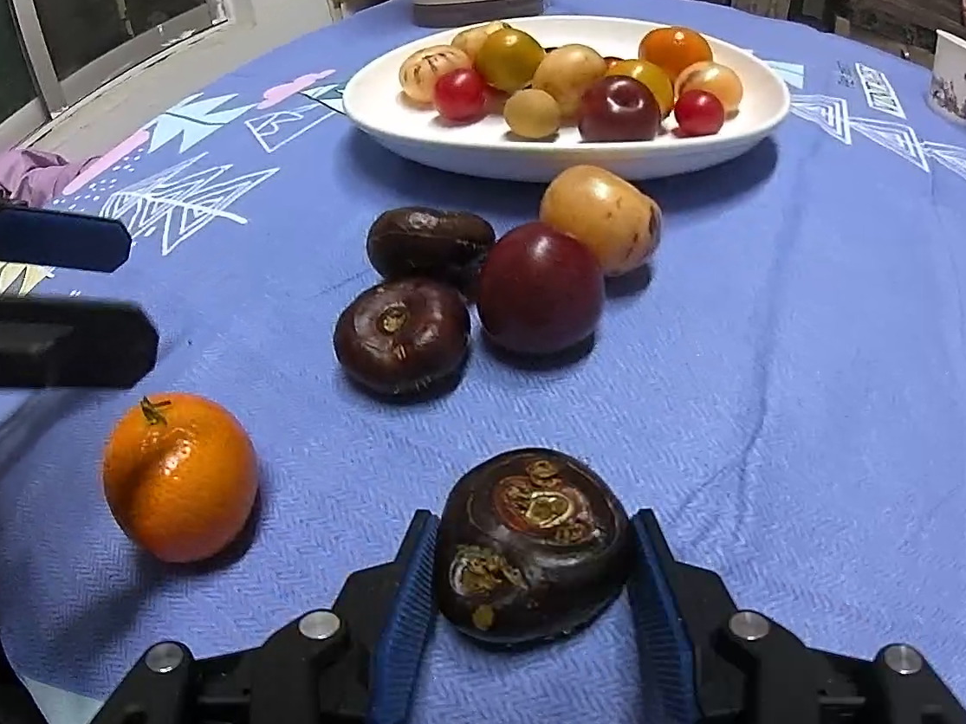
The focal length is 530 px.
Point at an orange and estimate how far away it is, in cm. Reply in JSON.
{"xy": [180, 478], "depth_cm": 10.7}
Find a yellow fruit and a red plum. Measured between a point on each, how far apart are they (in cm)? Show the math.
Yellow fruit: pixel (603, 218), depth ~ 16.3 cm
Red plum: pixel (540, 287), depth ~ 14.7 cm
Difference in the image plane ~ 3.4 cm
Depth difference = 16.3 - 14.7 = 1.6 cm
Total distance = sqrt(difference in the image plane**2 + depth difference**2) = sqrt(3.4**2 + 1.6**2) = 3.8 cm
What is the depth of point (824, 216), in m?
0.220
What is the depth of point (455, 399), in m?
0.159
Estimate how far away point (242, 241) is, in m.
0.225
